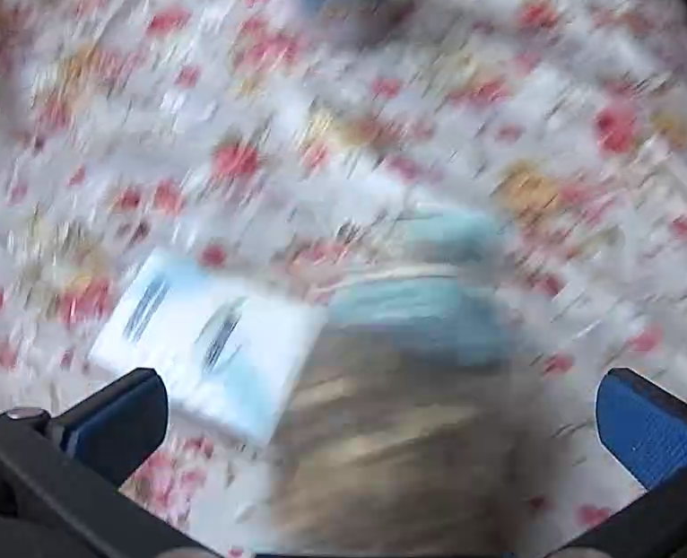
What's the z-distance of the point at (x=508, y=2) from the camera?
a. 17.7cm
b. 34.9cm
b. 34.9cm
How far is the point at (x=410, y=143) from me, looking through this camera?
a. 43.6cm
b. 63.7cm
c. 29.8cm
c. 29.8cm
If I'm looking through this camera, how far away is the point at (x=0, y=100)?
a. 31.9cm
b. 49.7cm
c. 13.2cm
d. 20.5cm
a. 31.9cm
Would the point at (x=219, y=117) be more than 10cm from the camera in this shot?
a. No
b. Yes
b. Yes
